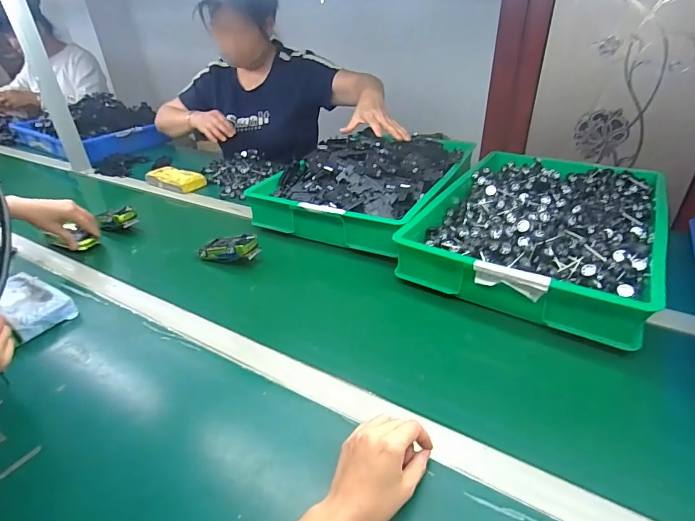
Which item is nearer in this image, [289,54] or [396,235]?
[396,235]

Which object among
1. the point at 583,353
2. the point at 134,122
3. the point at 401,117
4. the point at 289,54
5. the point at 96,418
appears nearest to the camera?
the point at 96,418

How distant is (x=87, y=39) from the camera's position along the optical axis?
6.888 ft

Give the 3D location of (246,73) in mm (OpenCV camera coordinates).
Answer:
(-320, -593, 1254)

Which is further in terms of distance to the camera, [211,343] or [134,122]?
[134,122]

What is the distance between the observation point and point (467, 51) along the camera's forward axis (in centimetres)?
149.7

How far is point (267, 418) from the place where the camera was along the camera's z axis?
1.514 feet

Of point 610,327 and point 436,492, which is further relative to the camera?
point 610,327

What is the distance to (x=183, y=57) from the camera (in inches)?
88.76

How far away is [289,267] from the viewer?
763 millimetres

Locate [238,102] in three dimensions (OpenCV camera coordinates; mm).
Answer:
(-343, -500, 1249)

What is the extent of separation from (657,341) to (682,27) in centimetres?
124.5

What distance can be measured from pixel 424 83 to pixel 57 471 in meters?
1.655

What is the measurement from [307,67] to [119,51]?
1585 millimetres

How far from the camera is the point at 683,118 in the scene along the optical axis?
133.5 centimetres

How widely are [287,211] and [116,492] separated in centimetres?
53.2

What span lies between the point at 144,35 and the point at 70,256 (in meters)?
1.877

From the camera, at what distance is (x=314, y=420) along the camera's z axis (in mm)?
453

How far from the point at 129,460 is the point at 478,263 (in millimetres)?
499

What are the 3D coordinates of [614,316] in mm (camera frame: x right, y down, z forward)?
(343, 72, 507)

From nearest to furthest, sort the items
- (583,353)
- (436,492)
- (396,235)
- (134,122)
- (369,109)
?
1. (436,492)
2. (583,353)
3. (396,235)
4. (369,109)
5. (134,122)

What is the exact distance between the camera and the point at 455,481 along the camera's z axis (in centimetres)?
38.9

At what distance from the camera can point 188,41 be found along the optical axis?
2219 mm
